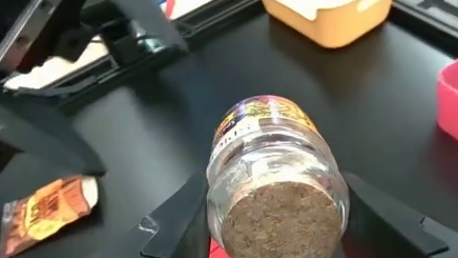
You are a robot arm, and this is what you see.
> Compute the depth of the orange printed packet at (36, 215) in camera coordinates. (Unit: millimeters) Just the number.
408
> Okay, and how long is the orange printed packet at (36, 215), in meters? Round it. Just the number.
0.13
